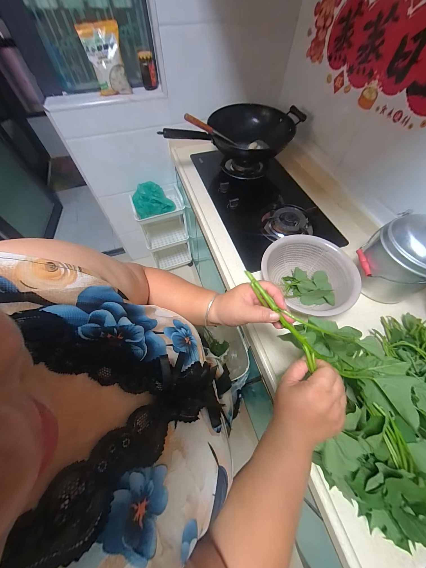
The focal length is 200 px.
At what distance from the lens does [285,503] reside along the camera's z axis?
0.226 m

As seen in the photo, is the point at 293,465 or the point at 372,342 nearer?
the point at 293,465

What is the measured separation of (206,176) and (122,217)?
690mm

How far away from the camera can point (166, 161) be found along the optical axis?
1188 millimetres

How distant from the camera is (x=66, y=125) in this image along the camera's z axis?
0.942 metres

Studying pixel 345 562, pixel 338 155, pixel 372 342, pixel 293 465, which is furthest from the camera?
pixel 338 155

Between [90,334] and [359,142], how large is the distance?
1.049 meters

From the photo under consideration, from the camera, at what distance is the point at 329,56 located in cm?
79.1

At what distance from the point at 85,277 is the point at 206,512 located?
281 mm

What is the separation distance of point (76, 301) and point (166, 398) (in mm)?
143

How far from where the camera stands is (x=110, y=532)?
0.444 ft

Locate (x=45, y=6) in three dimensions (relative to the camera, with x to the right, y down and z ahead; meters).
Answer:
(-0.645, -1.066, 0.773)

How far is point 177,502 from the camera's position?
0.599ft

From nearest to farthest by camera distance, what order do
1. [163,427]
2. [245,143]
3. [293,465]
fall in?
[163,427], [293,465], [245,143]

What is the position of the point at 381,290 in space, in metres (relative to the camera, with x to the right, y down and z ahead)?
(0.483, 0.018, 0.578)

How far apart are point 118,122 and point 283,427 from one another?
132.1 cm

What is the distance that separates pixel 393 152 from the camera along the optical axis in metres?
0.663

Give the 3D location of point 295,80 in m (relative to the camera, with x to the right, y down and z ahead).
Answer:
(0.438, -1.086, 1.075)

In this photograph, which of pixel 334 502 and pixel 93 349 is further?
pixel 334 502

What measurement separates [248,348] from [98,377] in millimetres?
539

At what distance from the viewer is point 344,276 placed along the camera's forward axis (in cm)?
62.4

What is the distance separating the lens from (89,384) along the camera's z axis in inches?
7.15

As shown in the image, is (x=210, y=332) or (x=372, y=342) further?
(x=210, y=332)
